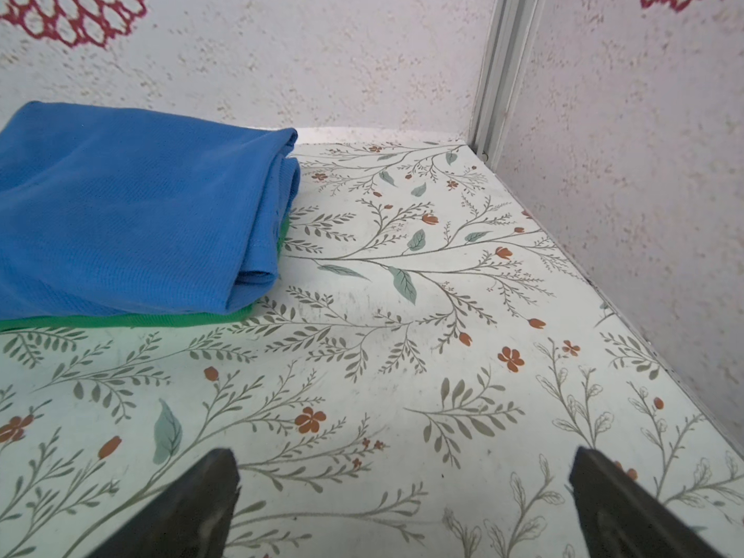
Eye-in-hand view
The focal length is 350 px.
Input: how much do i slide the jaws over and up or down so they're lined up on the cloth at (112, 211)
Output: Left 151 millimeters / up 31 millimeters
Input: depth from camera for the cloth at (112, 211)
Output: 182 millimeters
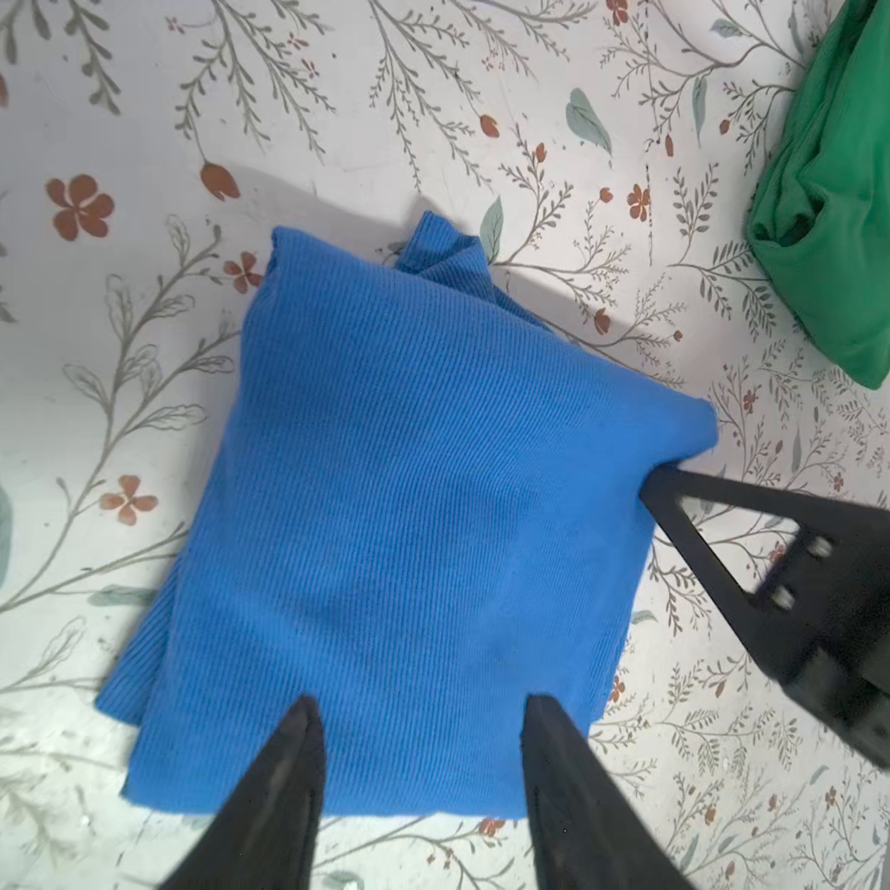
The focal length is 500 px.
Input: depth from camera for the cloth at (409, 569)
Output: 163 millimeters
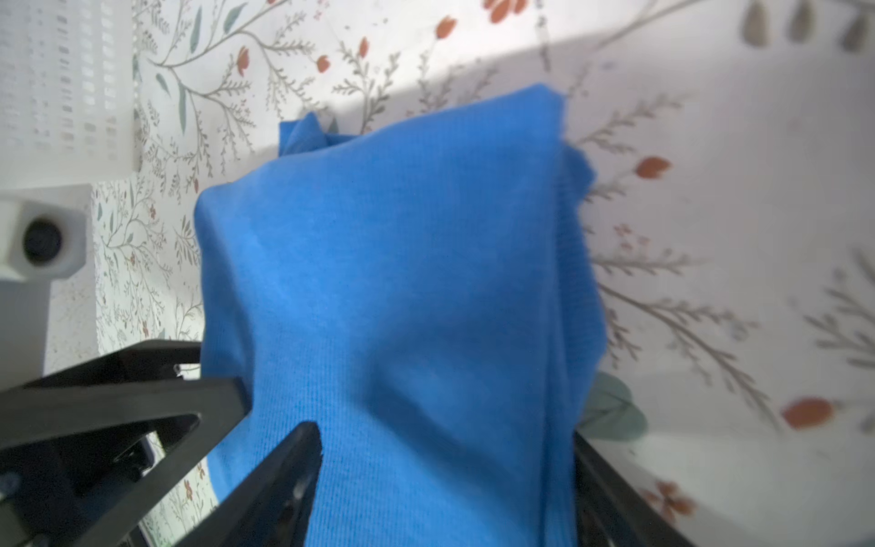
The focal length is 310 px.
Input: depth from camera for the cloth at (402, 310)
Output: 101 millimeters
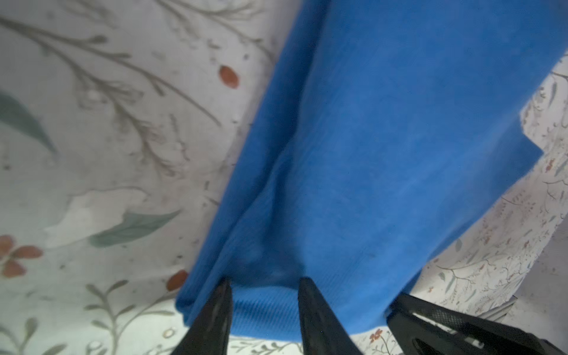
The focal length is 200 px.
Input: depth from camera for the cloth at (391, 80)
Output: 76 millimeters
